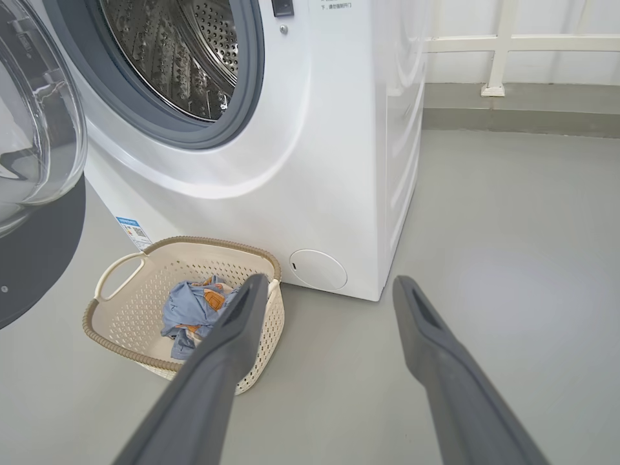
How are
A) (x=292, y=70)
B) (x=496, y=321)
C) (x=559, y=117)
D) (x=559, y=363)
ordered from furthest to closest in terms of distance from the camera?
1. (x=559, y=117)
2. (x=496, y=321)
3. (x=559, y=363)
4. (x=292, y=70)

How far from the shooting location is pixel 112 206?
2.184 ft

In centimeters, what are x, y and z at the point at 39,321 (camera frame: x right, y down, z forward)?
(-57.2, 19.0, 68.2)

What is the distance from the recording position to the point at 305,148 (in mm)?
395

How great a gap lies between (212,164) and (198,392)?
0.47 meters

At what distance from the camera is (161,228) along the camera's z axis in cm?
65.1

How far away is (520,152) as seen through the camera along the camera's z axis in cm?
85.5

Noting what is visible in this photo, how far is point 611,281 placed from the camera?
0.52 m

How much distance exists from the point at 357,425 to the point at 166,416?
44.1 centimetres

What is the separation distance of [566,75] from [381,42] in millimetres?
1069

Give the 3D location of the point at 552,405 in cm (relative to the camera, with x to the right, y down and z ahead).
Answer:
(31.6, 22.6, 40.1)

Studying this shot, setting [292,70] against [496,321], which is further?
[496,321]

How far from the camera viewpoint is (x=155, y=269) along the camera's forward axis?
59.4cm

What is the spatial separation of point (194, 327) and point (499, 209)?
0.66 m

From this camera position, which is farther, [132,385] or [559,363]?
[132,385]

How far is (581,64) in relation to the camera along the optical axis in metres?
0.96

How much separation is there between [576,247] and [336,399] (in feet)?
1.73

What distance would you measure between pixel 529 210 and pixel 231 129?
25.10 inches

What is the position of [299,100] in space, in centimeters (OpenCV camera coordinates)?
(-1.1, -14.9, 36.5)

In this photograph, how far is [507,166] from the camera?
0.81m

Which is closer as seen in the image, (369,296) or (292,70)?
(292,70)

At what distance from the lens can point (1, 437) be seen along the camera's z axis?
1.639 feet

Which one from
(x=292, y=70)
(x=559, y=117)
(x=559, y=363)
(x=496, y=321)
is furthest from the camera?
(x=559, y=117)
